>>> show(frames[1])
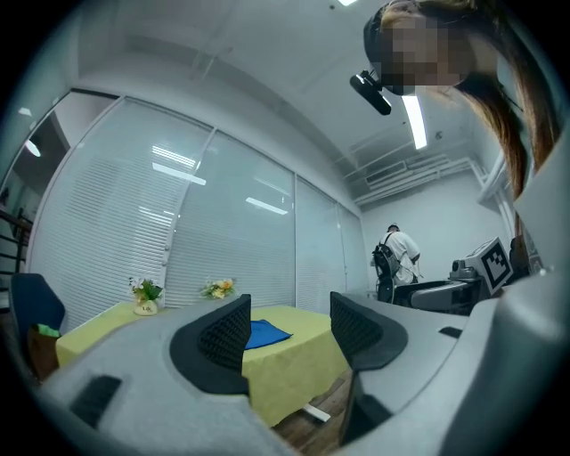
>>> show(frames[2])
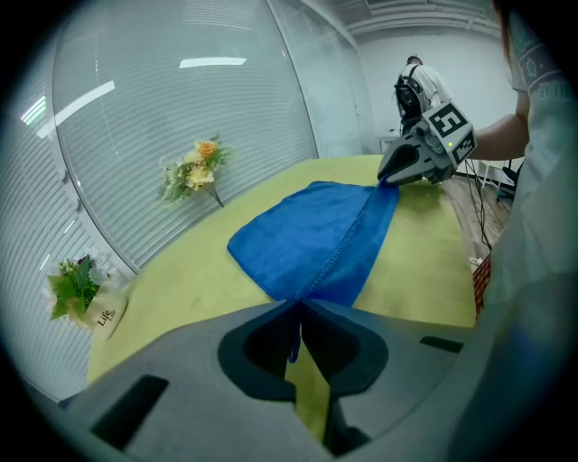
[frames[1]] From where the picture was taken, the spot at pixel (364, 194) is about 2.97 meters away.
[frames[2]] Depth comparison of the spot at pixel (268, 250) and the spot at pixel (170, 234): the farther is the spot at pixel (170, 234).
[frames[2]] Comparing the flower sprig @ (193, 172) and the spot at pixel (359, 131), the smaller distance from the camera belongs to the flower sprig @ (193, 172).
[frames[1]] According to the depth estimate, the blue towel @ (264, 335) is 0.49 meters from the camera.
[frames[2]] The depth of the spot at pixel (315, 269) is 0.15 meters.
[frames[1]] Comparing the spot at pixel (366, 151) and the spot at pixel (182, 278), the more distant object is the spot at pixel (366, 151).
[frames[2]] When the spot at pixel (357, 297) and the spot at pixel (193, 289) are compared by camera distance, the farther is the spot at pixel (193, 289).
